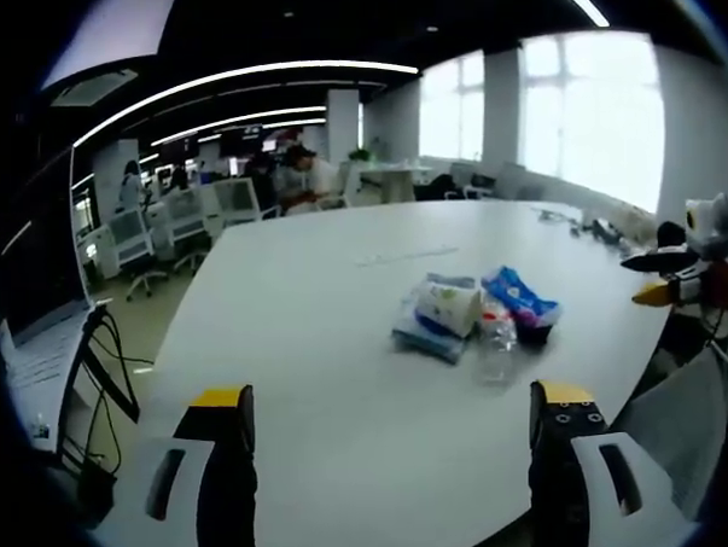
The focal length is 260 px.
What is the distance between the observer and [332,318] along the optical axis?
435mm

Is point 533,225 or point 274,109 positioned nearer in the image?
point 533,225

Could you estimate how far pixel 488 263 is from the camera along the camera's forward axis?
59.7 cm

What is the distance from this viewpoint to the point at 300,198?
2.381 m

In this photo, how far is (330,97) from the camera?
15.867 ft

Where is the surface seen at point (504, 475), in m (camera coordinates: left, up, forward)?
(-0.137, -0.205, 0.170)

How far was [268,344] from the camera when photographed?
0.376 metres

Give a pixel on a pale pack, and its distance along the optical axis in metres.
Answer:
(446, 304), 0.354 metres

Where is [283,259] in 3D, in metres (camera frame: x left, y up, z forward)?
(0.219, 0.039, 0.670)

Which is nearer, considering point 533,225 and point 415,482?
point 415,482

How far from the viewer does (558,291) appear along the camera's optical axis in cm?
46.4

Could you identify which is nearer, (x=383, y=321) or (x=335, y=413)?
(x=335, y=413)

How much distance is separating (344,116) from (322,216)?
532.1cm

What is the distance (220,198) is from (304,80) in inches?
146.30

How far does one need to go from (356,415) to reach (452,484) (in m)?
0.134

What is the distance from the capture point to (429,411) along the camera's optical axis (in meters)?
0.262

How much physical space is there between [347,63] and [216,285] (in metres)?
4.238

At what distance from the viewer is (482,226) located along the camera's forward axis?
2.892ft
